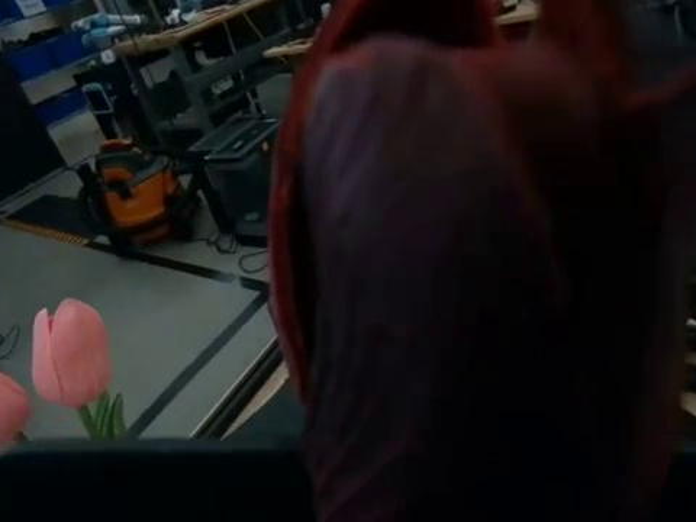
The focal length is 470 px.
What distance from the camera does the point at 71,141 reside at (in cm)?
434.0

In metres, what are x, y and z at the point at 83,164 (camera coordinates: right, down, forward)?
(-1.498, -0.545, 2.548)

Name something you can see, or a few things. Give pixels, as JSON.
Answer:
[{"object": "dark red tulip", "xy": [487, 261]}]

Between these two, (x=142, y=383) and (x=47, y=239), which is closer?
(x=142, y=383)

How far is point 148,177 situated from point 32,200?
2049mm

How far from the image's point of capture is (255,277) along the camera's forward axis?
7.258ft

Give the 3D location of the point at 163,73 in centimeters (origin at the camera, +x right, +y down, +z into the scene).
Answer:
(-136.8, -138.6, 337.3)

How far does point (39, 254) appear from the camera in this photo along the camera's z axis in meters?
2.978

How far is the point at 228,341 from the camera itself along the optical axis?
1.904 meters

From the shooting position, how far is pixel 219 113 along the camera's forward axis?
10.993 feet

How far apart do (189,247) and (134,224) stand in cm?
33.1

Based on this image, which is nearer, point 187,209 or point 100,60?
point 187,209

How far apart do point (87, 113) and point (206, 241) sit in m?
3.047

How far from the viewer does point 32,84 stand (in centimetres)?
415.1

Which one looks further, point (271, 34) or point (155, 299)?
point (271, 34)

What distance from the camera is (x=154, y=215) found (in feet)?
8.382

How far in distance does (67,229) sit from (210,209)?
1.322 m

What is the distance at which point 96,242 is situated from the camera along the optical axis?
2.924m
